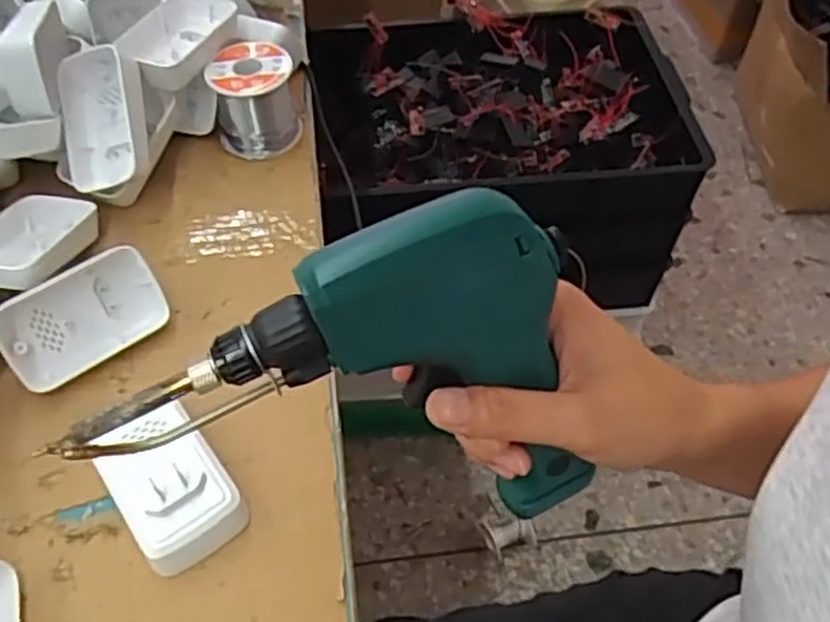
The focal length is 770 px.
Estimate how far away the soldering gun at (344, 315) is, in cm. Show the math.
Endpoints: (88, 420), (590, 483)
True span ~ 19.7 cm
Span in pixels = sqrt((590 - 88)**2 + (483 - 420)**2) = 506 px
Distance from the camera = focal length * true span / span in pixels = 770 * 19.7 / 506 = 30.0 cm
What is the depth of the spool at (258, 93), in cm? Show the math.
Endpoints: (252, 40), (252, 160)
True span ~ 9.2 cm
Span in pixels = 160 - 40 = 120 px
Distance from the camera = focal length * true span / span in pixels = 770 * 9.2 / 120 = 59.0 cm
